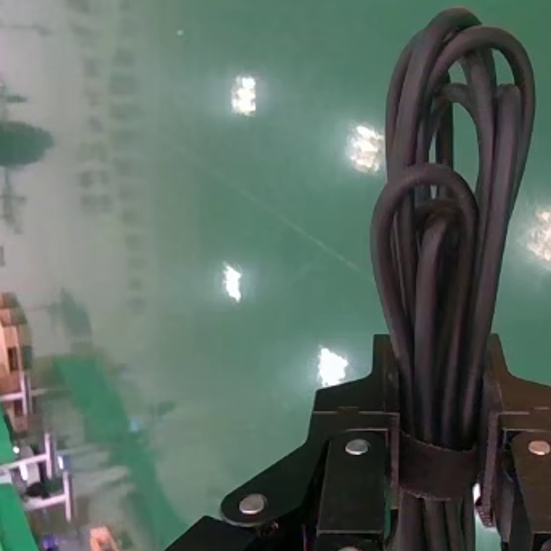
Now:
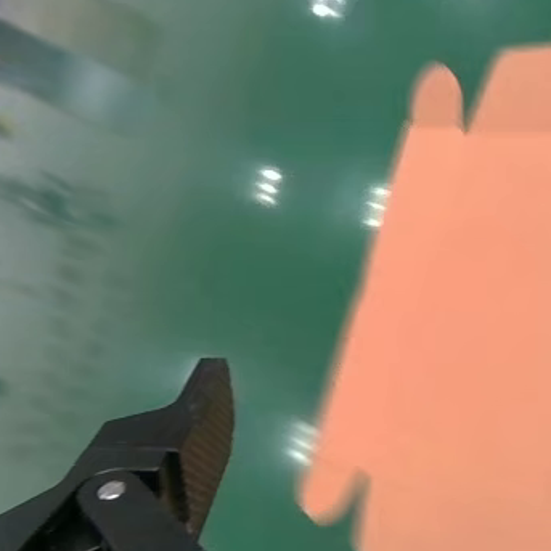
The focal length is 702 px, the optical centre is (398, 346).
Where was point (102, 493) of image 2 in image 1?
on the gripper
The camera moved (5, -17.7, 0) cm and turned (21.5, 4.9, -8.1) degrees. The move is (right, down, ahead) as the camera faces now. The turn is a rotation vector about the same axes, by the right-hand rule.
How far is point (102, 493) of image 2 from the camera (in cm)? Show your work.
In image 1: it moves with the camera, so can't triangulate
Estimated depth ≈ 10.7 cm
